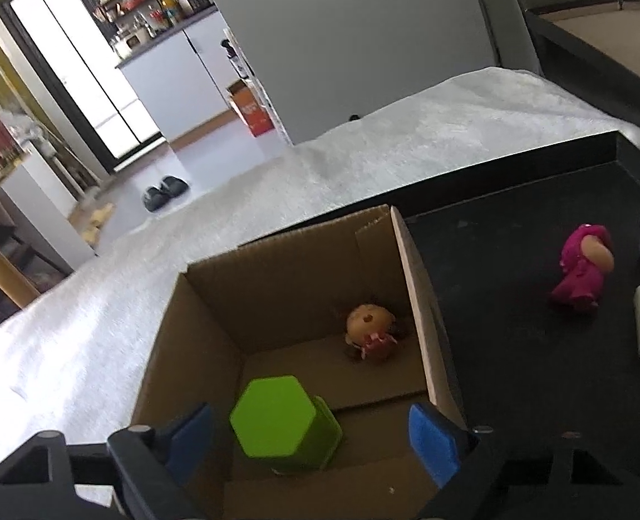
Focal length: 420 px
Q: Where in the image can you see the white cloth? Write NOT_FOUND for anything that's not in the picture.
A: (56,328)
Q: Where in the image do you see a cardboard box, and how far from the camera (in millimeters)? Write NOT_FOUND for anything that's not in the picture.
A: (201,339), 264 millimetres
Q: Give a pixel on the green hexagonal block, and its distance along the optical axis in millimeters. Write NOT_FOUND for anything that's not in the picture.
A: (281,426), 200 millimetres
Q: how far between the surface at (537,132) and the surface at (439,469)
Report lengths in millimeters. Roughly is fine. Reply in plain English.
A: From the surface at (537,132) to the surface at (439,469) it is 404 millimetres.
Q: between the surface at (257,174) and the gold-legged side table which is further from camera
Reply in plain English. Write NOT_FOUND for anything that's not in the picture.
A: NOT_FOUND
